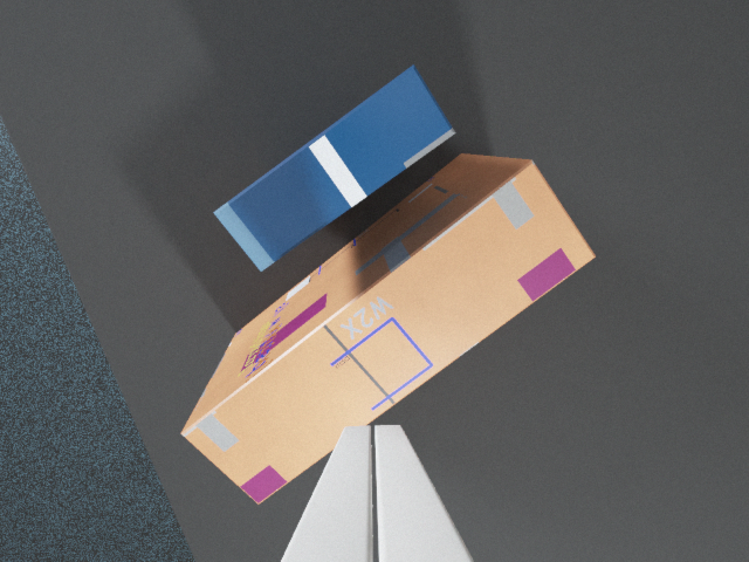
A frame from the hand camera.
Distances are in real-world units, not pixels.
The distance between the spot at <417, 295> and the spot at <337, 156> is 2.3 inches.
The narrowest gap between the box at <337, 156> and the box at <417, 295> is 1.0 inches.
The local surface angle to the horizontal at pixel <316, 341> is 1°.
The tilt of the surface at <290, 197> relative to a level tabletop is 0°.
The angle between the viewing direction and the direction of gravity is 17°.
